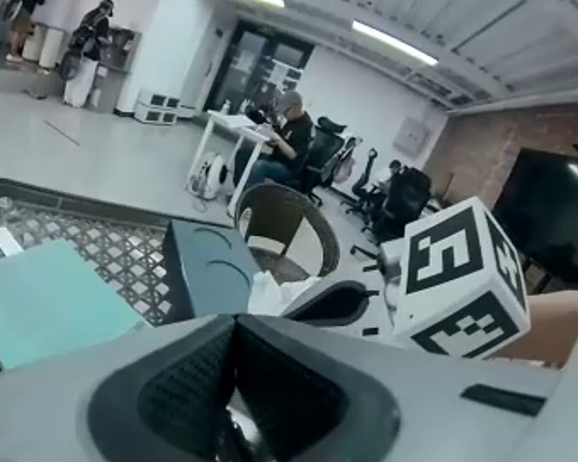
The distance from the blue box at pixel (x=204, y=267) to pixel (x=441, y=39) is 13.6 ft.
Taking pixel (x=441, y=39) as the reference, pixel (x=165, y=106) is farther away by 2.5 ft.
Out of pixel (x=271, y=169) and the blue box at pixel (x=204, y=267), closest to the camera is the blue box at pixel (x=204, y=267).
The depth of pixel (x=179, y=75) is 11.9 ft.
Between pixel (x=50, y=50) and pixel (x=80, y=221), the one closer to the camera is pixel (x=80, y=221).
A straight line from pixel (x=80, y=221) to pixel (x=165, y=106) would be 13.2 ft long.
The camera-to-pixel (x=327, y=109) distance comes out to 14.6 ft.
